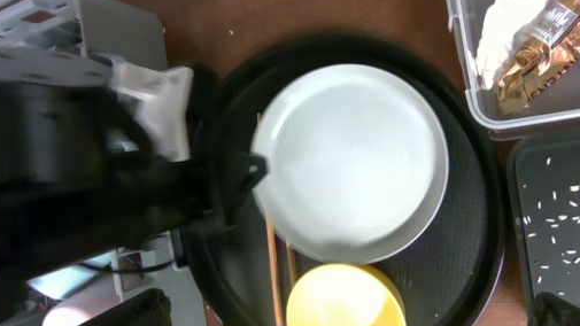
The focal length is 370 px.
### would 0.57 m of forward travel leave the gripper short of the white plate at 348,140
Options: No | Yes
No

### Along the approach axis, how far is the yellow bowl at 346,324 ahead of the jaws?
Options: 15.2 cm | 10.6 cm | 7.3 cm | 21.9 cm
21.9 cm

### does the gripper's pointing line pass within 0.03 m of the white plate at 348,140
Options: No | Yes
No

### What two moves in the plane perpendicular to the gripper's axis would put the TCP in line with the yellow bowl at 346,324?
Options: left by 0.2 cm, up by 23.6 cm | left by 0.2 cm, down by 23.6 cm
left by 0.2 cm, down by 23.6 cm

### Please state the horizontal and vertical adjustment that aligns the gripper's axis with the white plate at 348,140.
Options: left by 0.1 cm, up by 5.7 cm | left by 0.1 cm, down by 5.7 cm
left by 0.1 cm, down by 5.7 cm

